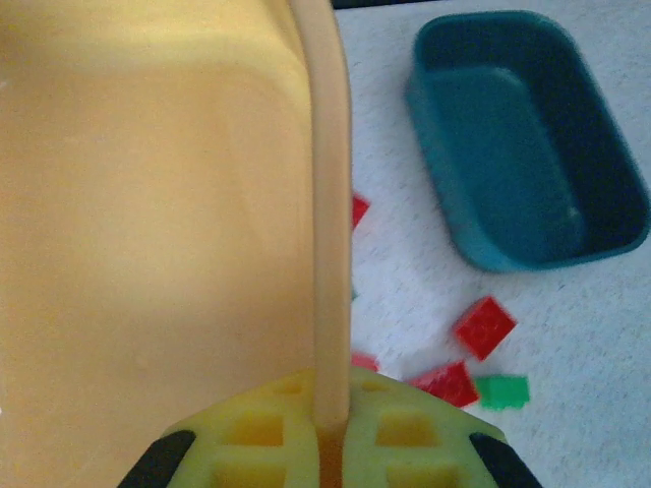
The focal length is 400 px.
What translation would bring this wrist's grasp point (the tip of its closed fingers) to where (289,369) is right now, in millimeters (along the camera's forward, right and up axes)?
(44, -14, -9)

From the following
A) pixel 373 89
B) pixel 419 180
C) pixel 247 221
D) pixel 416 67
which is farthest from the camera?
pixel 373 89

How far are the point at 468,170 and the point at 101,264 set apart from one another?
0.34m

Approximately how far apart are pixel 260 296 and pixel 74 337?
74 millimetres

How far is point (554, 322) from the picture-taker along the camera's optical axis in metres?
0.35

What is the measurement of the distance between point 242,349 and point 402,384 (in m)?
0.08

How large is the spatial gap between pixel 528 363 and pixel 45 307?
13.62 inches

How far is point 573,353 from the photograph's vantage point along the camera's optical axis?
1.129ft

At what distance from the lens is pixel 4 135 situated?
14.9cm

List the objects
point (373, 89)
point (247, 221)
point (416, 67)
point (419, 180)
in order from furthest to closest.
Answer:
point (373, 89) > point (419, 180) > point (416, 67) > point (247, 221)

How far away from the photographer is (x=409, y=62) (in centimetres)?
42.0

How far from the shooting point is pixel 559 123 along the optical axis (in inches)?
15.48

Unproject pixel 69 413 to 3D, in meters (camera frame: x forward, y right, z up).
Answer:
(0.147, -0.096, -0.064)

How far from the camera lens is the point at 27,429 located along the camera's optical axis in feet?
0.48

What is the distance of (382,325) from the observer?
1.082ft

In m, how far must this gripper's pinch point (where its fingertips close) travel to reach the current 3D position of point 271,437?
0.02

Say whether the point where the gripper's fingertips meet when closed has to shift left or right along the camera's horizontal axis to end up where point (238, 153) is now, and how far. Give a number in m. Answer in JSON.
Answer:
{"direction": "left", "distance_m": 0.033}

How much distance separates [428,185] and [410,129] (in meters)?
0.06

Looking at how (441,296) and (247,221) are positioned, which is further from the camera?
(441,296)

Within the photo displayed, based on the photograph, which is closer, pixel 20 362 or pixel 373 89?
pixel 20 362

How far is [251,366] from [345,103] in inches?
4.19

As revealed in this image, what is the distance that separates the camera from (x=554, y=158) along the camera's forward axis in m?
0.40

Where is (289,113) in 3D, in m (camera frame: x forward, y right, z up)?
(0.144, -0.013, 0.047)

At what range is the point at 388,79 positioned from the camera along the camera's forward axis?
0.41 metres

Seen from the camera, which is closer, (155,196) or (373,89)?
(155,196)

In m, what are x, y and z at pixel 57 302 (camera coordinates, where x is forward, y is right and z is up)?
(0.149, -0.102, -0.022)

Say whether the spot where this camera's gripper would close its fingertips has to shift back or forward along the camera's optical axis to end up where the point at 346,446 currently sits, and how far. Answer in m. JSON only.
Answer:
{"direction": "back", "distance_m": 0.034}
